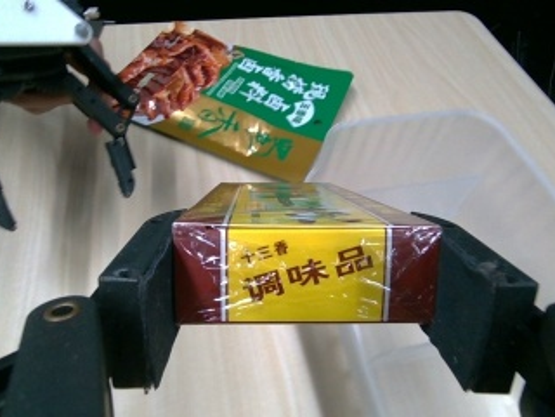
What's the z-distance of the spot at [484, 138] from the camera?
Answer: 28.5 cm
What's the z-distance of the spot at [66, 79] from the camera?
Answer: 23.1 cm
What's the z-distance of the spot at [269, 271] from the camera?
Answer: 8.1 cm
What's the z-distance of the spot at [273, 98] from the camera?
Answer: 39.0 cm
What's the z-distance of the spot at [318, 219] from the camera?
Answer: 8.7 cm
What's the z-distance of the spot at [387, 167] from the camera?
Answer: 29.6 cm
